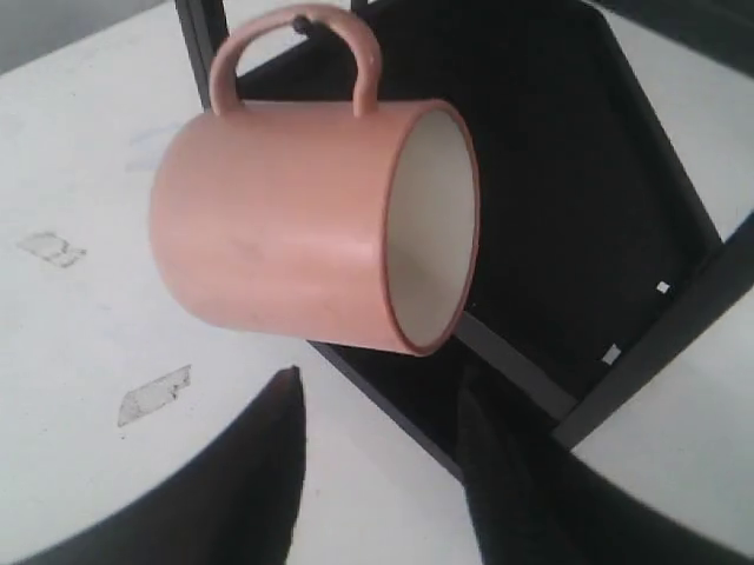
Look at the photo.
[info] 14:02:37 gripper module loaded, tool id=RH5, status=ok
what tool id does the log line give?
the tool id is RH5.
Does the spot seen at column 304, row 20 lie on the left-hand or right-hand side of the gripper?
left
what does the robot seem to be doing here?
it seems to be hanging a mug on a black rack or taking it off.
How much more must the gripper move forward for its fingers to be level with the spot seen at column 304, row 20, in mm?
70 mm
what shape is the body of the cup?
a rounded cylinder
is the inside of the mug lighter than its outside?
yes, it's whitish inside
